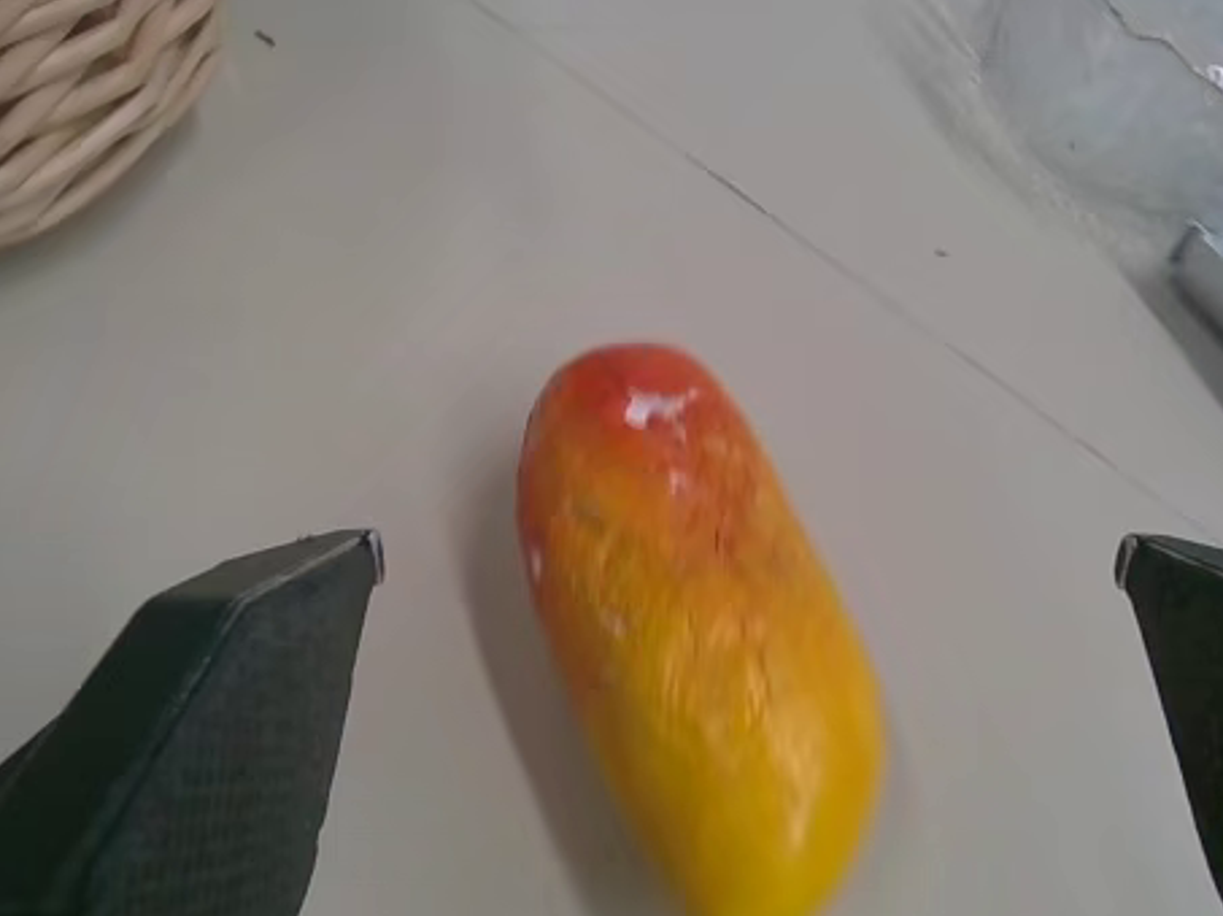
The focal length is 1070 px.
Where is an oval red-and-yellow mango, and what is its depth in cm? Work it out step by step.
Position in the image: (700, 633)
Edges: (561, 366), (829, 903)
Size in the image = sqrt((829 - 561)^2 + (903 - 366)^2) = 600 px
Real size: about 11.1 cm
Depth = focal length * real size / size in the image = 1070 * 11.1 / 600 = 19.8 cm
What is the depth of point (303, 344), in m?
0.246
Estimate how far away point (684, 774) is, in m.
0.173
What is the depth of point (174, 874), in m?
0.062
